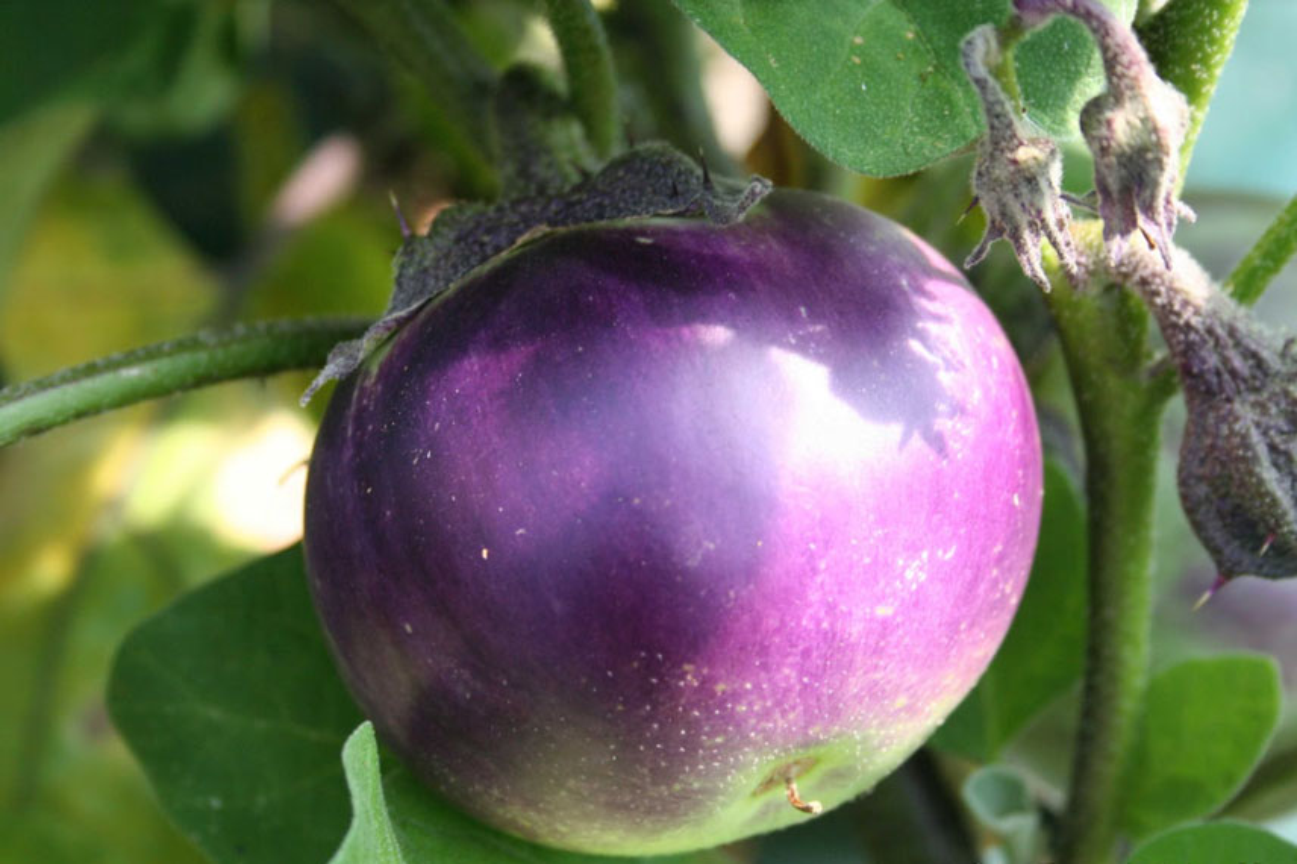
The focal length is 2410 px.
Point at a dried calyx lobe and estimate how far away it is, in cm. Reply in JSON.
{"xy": [538, 202], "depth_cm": 33.4}
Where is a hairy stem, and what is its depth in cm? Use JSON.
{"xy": [1111, 549], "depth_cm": 36.5}
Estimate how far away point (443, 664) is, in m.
0.307
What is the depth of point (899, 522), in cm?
30.1
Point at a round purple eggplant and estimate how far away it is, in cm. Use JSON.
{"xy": [676, 525], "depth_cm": 29.4}
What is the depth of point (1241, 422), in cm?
32.8
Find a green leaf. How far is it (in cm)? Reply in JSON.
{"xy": [1032, 635], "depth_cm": 40.3}
